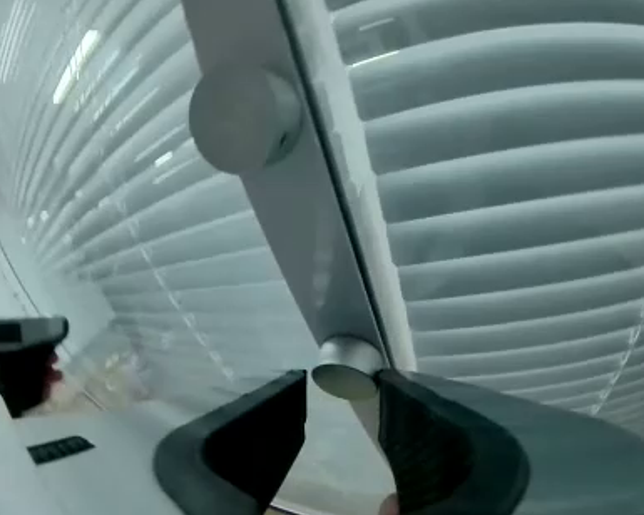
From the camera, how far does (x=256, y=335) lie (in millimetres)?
185

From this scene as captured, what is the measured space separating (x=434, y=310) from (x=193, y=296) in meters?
0.176

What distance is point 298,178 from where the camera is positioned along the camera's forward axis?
8.6 centimetres

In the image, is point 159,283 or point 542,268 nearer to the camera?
point 542,268

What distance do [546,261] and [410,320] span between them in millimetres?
72

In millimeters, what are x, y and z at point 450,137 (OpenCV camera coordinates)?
(45, -42, 77)

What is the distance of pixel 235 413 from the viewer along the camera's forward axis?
6.9 cm

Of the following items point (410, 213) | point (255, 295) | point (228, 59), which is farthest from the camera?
point (255, 295)

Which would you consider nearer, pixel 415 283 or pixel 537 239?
pixel 537 239

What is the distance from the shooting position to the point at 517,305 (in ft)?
0.327

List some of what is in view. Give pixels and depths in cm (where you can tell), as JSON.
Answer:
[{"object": "round end cap", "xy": [347, 372], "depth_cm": 10.3}, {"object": "thin clear tilt wand", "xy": [311, 159]}, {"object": "round knob", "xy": [243, 117]}]

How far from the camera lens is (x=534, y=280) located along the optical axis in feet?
0.298

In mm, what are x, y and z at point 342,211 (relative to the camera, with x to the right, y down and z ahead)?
(7, -16, 89)

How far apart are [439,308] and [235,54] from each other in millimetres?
139

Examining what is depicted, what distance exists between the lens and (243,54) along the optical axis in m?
0.069

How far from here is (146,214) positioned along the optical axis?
0.172 meters

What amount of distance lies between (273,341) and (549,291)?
17.3 centimetres

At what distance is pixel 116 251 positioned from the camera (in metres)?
0.215
